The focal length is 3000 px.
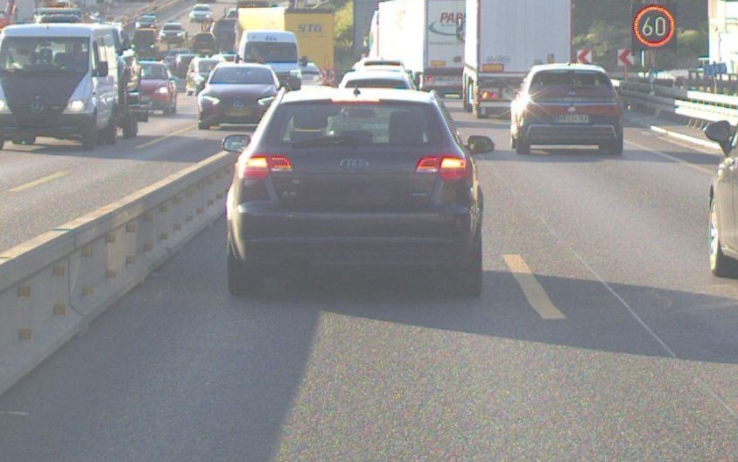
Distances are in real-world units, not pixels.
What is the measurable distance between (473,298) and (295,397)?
6.03 meters

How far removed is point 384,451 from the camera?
1220 cm

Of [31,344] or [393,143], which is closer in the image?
[31,344]

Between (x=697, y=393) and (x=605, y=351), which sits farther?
(x=605, y=351)

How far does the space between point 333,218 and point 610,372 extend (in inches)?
152

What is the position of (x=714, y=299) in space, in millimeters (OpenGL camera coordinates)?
(2311, -452, -20028)

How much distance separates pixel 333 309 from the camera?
62.6 ft

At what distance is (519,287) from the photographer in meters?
21.2

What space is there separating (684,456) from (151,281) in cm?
811

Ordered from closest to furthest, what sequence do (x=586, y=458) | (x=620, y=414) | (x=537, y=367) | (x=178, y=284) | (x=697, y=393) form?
(x=586, y=458)
(x=620, y=414)
(x=697, y=393)
(x=537, y=367)
(x=178, y=284)

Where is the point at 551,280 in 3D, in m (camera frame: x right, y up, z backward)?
(1.32, -0.36, -21.75)

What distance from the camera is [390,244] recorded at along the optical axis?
18863 millimetres

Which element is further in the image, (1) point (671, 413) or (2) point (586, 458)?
(1) point (671, 413)

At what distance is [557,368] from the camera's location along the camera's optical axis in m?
15.5

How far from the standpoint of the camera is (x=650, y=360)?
15834 mm

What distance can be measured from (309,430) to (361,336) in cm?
452

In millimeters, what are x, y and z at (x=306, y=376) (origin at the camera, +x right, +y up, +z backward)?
(-310, -719, -14985)

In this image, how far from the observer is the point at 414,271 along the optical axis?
18891 mm

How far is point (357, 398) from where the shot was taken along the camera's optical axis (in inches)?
551

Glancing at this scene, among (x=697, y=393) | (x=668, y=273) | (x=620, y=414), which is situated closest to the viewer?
(x=620, y=414)

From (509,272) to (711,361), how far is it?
698 centimetres

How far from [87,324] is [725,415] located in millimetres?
4289

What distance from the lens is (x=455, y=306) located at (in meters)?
19.5
